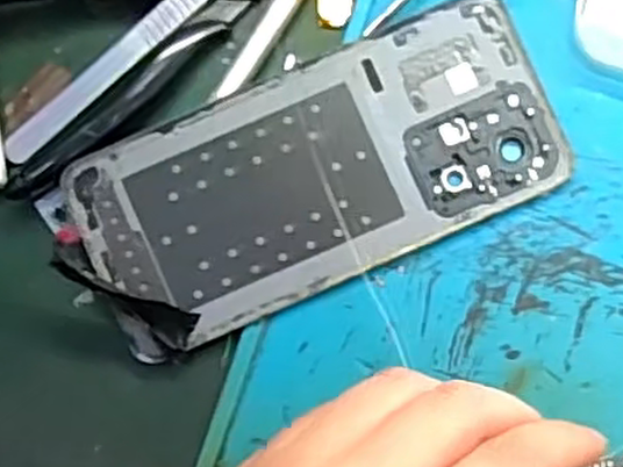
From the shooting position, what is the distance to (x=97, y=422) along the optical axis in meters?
0.288

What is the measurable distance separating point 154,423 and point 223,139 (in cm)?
9.6

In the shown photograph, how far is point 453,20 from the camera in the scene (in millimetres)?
296

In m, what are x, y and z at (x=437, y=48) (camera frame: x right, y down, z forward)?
(0.044, -0.060, 0.295)

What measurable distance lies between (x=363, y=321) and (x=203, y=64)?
0.346 feet

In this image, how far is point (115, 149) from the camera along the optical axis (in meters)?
0.299

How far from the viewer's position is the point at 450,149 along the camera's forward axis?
289 millimetres

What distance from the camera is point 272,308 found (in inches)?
11.21

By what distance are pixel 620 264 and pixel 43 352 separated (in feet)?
0.635

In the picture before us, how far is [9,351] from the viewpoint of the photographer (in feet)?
0.967

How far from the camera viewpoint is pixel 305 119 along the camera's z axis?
0.294 m

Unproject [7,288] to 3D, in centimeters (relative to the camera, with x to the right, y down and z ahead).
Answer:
(-10.0, 2.0, 30.0)

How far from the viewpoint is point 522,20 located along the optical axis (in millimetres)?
299

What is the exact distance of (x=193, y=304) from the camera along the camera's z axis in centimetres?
28.6

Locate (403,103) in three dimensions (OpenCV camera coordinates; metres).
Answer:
(0.032, -0.042, 0.293)
